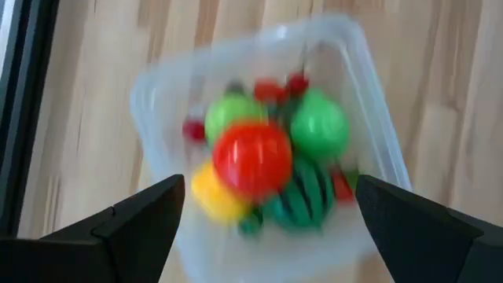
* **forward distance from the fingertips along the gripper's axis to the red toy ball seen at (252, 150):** 0.063 m
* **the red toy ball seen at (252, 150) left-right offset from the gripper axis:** 0.011 m to the left
